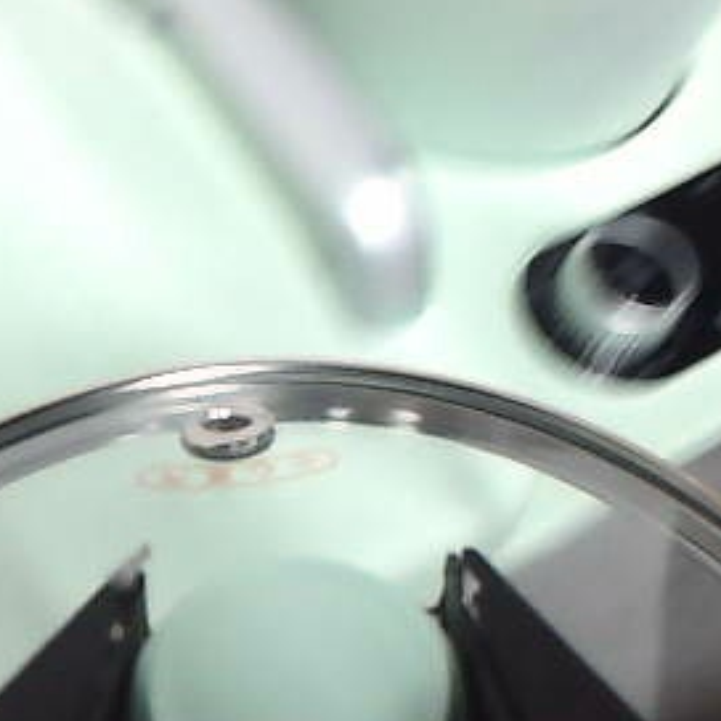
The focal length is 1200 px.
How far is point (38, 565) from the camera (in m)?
0.20
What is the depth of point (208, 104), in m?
0.32
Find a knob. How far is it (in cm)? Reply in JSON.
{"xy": [629, 282], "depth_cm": 31.8}
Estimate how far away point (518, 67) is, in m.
0.32
